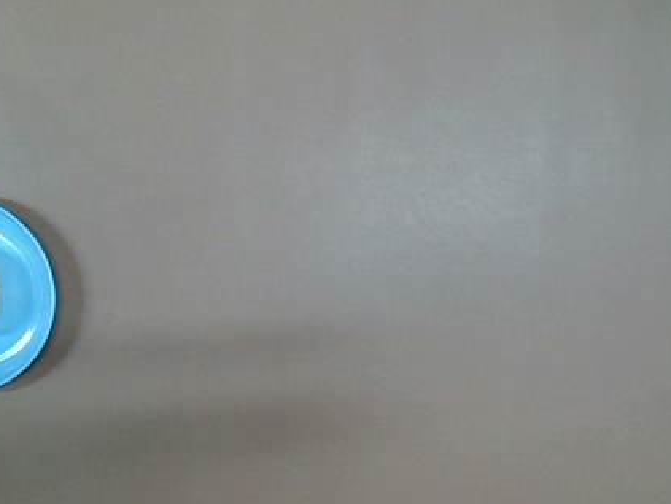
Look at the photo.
Q: depth of the spot at pixel x=99, y=503
A: ~634mm
Q: Estimate depth: the spot at pixel x=423, y=205.
A: ~623mm
Q: Judge whether the spot at pixel x=34, y=37 lies more than 350mm away from the camera. (yes/no)
A: Yes
Q: Estimate how far the spot at pixel x=619, y=487 lies from the spot at pixel x=34, y=37 in the physical scene.
A: ~753mm
Q: I'm wondering how far the spot at pixel x=423, y=205 is from the spot at pixel x=239, y=398.
A: ~272mm
Q: Camera distance of the spot at pixel x=619, y=487?
A: ~620mm
Q: How far from the spot at pixel x=463, y=73 is the spot at pixel x=552, y=333?
A: ~277mm
